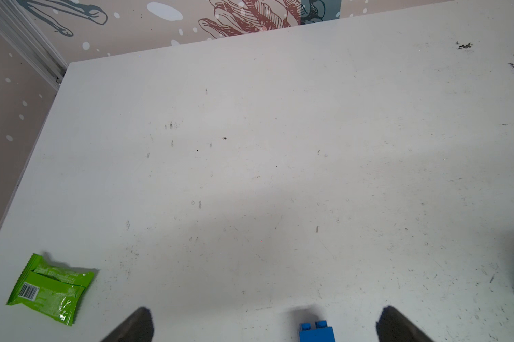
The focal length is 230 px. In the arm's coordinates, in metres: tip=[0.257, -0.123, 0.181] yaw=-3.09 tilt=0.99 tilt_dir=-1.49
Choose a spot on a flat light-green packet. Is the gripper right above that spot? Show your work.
Flat light-green packet: pixel (50, 291)
Where the gripper would land: (271, 324)
Offset right in the image: about -0.251 m
Offset up in the image: about 0.032 m
Image right, in the arm's axes = (cos(yaw), sin(yaw)) = (cos(-3.09), sin(-3.09)) = (-0.999, -0.052)
Image up, in the arm's axes = (-sin(yaw), cos(yaw)) = (0.052, -0.999)
Move = offset right * image right + offset up * image up = -0.251 * (-0.999, -0.052) + 0.032 * (0.052, -0.999) = (0.252, -0.019) m
Target = tip + move = (0.257, -0.123) + (0.252, -0.019) = (0.509, -0.142) m
Distance to move = sqrt(0.252^2 + (-0.019)^2) = 0.253 m
Lined up (within 0.02 m)? 0.253 >= 0.02, so no
